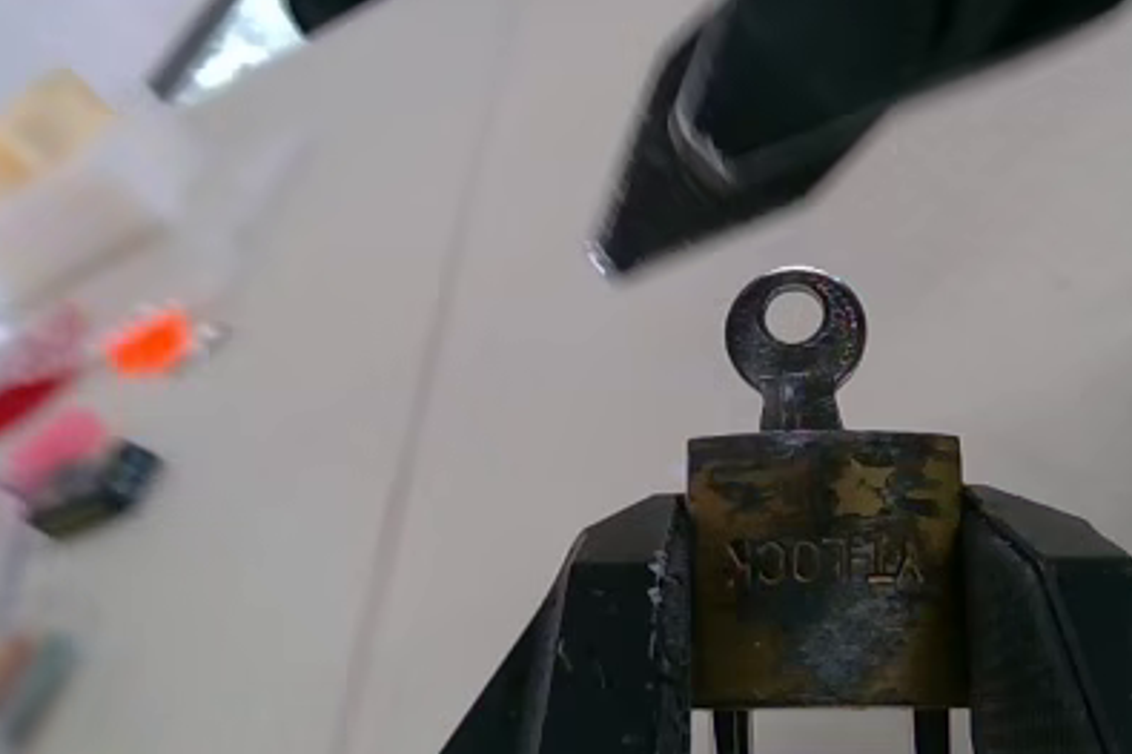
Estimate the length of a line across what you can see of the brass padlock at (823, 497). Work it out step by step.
Physical size ≈ 4.0 cm
Edge pixels: (818, 272), (829, 702)
Apparent size = sqrt((829 - 818)^2 + (702 - 272)^2) = 430 px
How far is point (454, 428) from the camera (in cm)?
34.1
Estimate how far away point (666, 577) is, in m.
0.080
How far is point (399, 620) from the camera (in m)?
0.294
